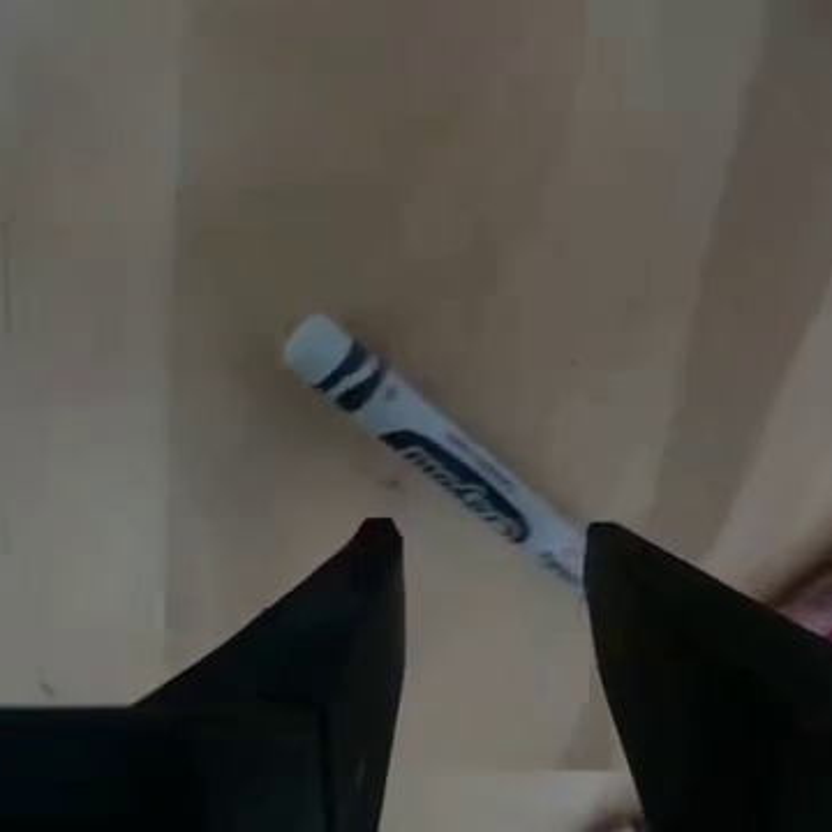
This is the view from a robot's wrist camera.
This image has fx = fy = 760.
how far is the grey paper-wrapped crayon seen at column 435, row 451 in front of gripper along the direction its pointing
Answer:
0.011m
